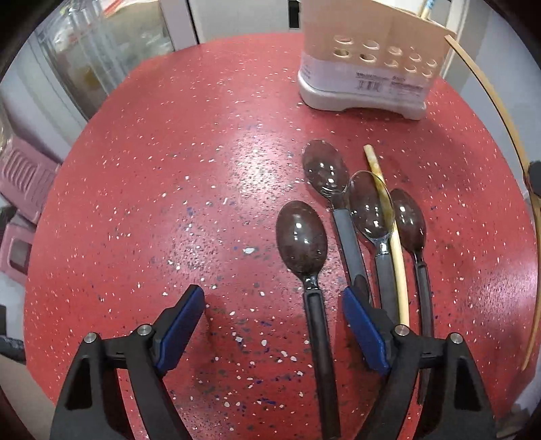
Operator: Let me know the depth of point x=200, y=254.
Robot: 108 mm.
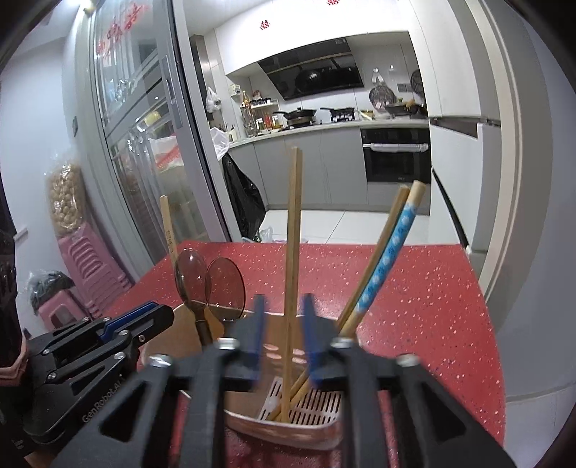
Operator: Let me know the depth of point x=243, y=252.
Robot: 525 mm.
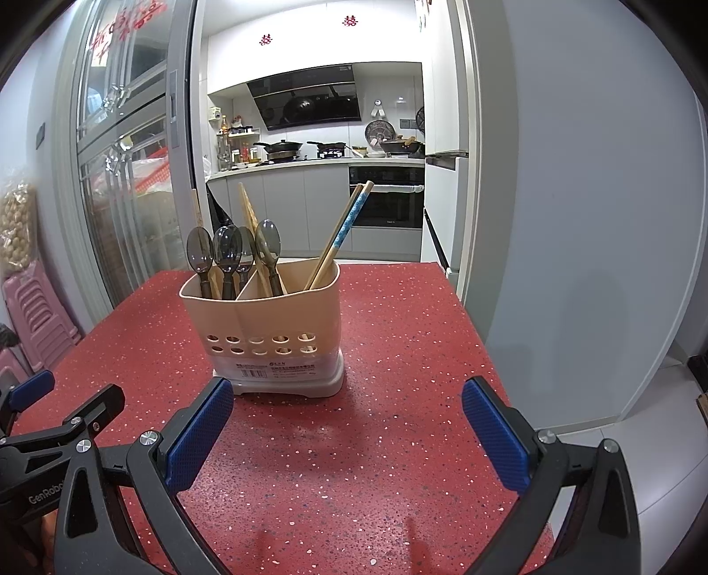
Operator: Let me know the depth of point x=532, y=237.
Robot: 399 mm.
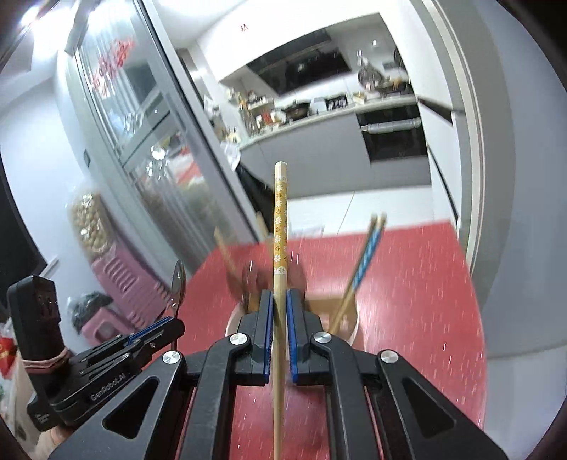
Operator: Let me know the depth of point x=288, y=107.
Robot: 1863 mm.
